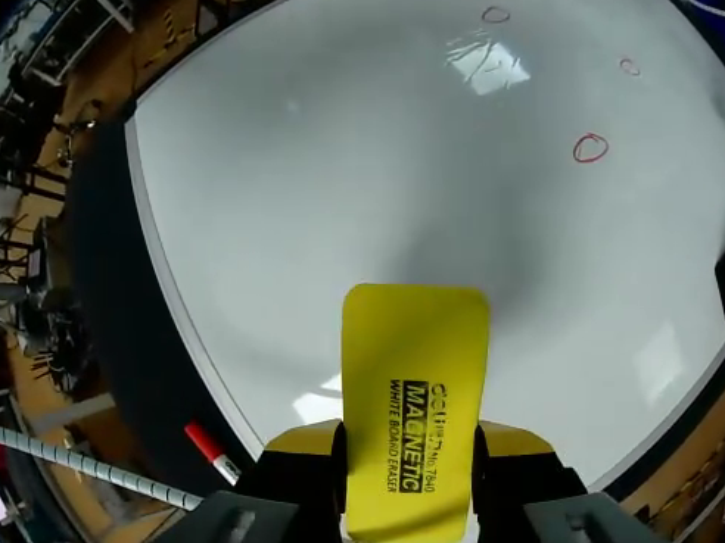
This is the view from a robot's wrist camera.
Which of point (370,209) and the eraser located at (414,400) is the camera farther from?
point (370,209)
Please compute the straight-line distance between point (364,505) and the eraser located at (414,400).
5 cm
Find the depth of point (526,200).
19 cm
I need to know: is point (364,505) nearer the camera than point (298,302) is?
yep
Depth reading at point (361,515)?
9 cm
Point (501,312) is how far from point (361,515)?
15 cm
